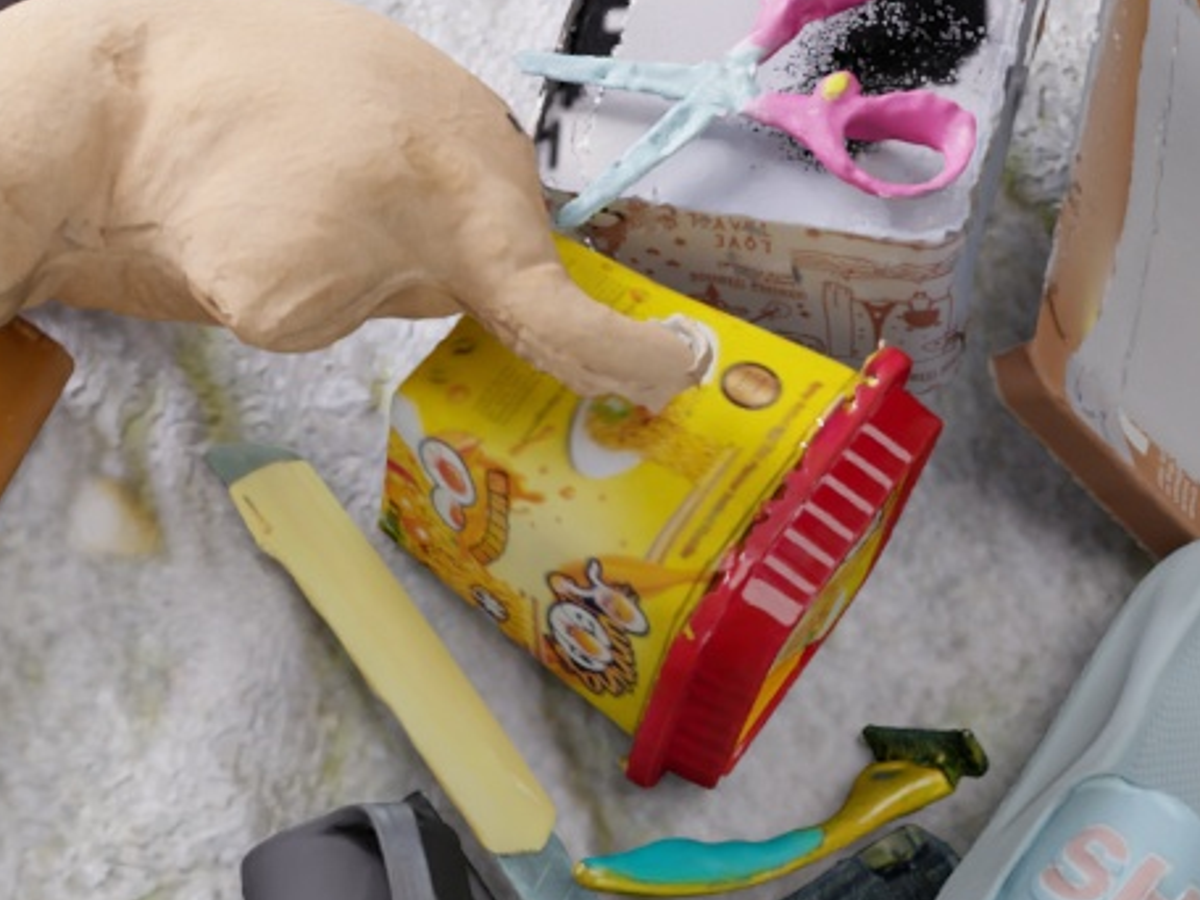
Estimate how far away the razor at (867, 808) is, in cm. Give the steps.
Edges: (620, 894), (970, 731)
Physical size across the line of sight ≈ 10.6 cm
Apparent size = √((970 − 620)² + (894 − 731)²) = 386 px
Focal length ≈ 2410 px
Depth = focal length × physical size / apparent size = 2410 × 10.6 / 386 = 66.2 cm
